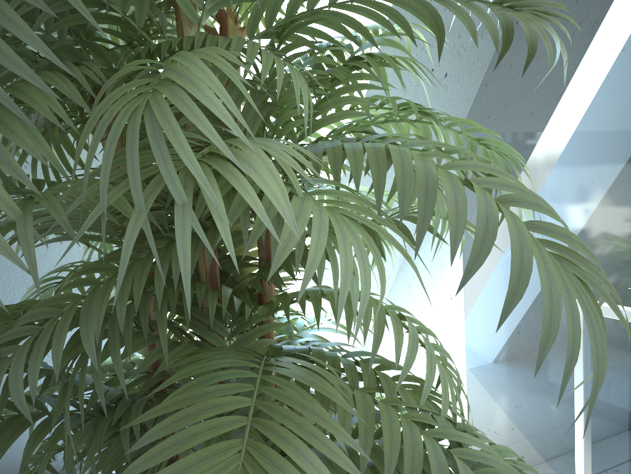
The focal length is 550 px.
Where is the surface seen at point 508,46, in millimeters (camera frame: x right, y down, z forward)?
(240, -236, 679)

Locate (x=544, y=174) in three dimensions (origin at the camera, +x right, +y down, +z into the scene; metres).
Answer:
(0.70, -0.19, 1.67)

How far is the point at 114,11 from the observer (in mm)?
610

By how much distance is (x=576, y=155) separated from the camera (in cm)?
157

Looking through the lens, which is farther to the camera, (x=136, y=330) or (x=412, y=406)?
(x=136, y=330)

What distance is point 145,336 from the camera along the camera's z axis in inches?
22.2

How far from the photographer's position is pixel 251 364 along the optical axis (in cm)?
52

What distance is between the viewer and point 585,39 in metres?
1.50

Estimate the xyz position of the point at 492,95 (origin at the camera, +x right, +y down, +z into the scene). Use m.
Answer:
(0.59, -0.47, 1.83)

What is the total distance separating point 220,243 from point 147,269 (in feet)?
0.52

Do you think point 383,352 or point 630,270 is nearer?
point 630,270

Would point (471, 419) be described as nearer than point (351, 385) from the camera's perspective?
No

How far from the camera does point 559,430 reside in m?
1.71

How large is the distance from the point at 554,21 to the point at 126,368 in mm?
702

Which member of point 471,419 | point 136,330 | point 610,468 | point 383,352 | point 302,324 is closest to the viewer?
point 136,330

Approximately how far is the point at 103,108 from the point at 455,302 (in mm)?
1907

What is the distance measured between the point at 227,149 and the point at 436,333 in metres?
2.03

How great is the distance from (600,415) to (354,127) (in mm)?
1320

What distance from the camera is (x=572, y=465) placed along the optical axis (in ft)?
5.50

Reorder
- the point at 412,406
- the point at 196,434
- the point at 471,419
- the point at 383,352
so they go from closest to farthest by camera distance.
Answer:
the point at 196,434 → the point at 412,406 → the point at 471,419 → the point at 383,352

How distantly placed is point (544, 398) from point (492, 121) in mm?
919

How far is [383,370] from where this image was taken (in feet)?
2.06

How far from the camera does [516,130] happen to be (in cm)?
175
